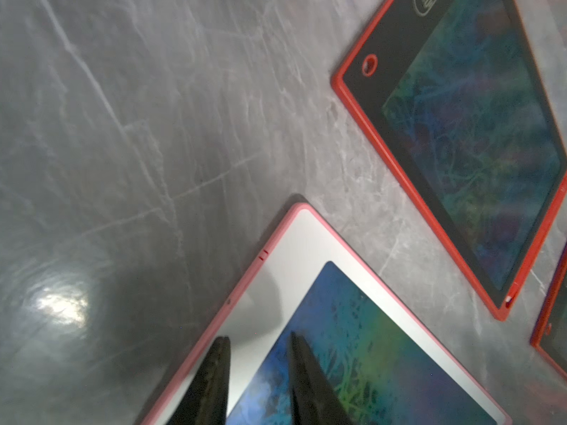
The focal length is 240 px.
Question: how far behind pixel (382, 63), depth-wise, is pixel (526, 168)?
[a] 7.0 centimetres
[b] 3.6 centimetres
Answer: [a]

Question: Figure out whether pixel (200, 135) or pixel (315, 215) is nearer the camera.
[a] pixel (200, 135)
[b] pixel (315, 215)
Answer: [a]

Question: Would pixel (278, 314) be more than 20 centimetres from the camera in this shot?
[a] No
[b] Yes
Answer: [a]

